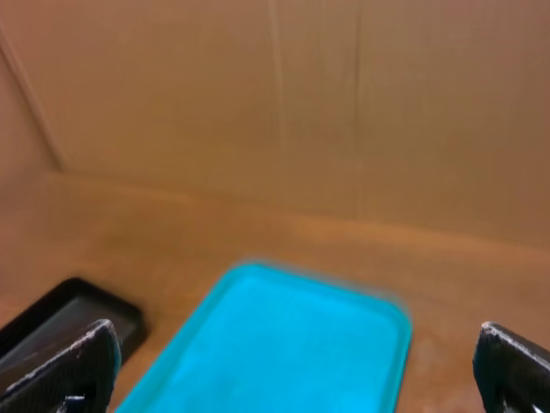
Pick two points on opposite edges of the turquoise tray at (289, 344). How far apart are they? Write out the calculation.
Physical span ≈ 32.4 cm
Opposite edges: (174, 338), (409, 338)
Span in the image = 409 − 174 = 235 px
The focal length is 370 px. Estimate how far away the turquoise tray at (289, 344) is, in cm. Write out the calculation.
Depth = focal length × physical span / span in the image = 370 × 32.4 / 235 = 51.0 cm
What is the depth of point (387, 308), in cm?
53.0
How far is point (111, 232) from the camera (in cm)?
77.0
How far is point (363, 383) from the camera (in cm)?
45.4
